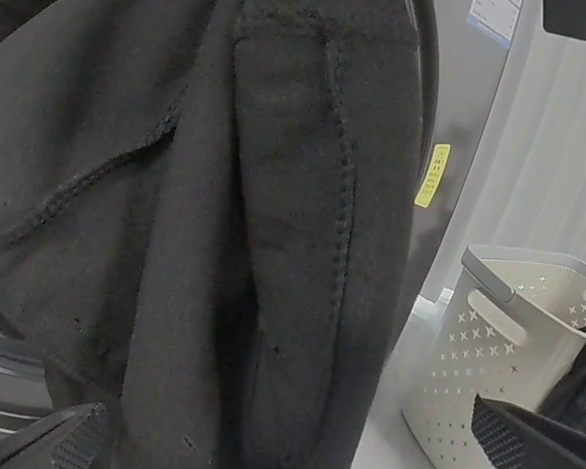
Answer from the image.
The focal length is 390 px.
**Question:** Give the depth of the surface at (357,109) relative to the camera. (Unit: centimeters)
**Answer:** around 8.0 cm

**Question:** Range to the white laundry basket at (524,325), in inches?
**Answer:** around 18.4 in

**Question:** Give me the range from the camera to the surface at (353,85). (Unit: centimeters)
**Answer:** around 7.9 cm

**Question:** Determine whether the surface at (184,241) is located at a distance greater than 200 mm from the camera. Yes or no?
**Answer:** no

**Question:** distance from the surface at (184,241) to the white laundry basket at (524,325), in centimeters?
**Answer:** around 51.5 cm

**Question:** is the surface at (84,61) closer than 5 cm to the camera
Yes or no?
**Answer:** no

